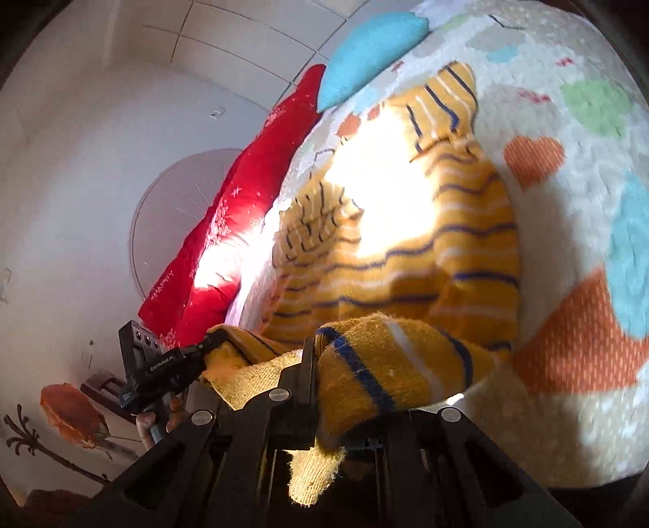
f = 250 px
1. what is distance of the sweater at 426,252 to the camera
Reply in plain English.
The range from the camera to the sweater at 426,252 is 170 mm.
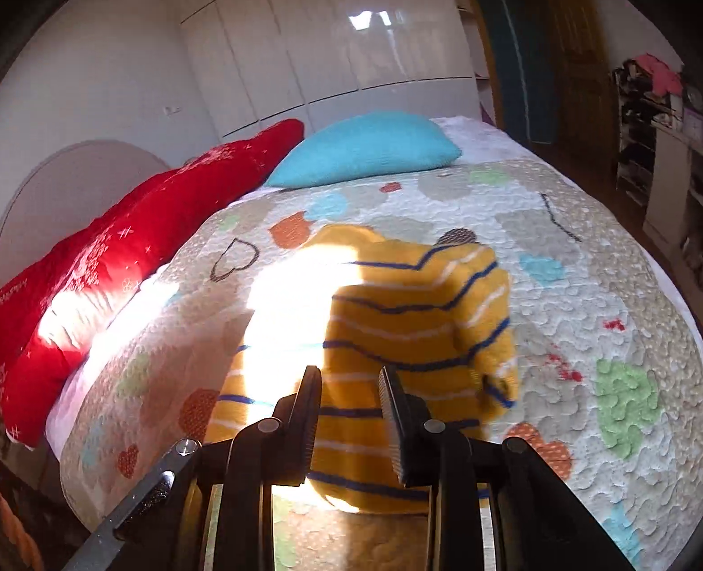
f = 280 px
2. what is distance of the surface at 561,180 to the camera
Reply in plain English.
The range from the camera to the surface at 561,180 is 383 mm.
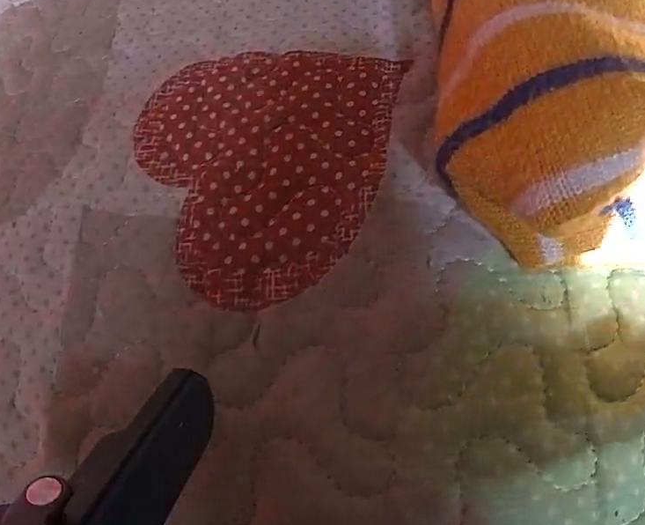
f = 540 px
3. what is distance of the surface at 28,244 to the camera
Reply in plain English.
The range from the camera to the surface at 28,244 is 154 mm.
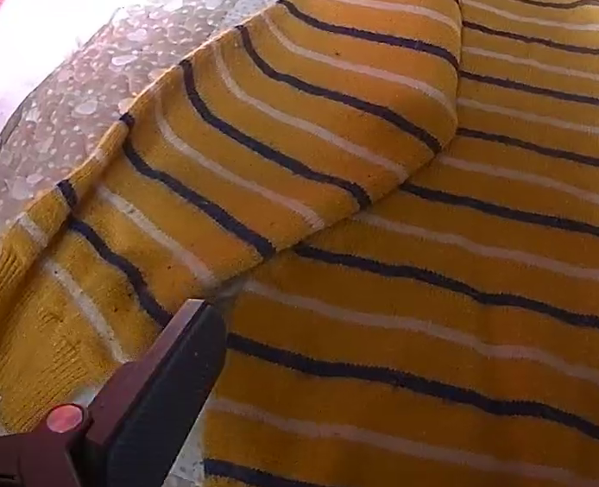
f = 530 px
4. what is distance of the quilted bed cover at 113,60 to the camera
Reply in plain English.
The range from the camera to the quilted bed cover at 113,60 is 289 mm.
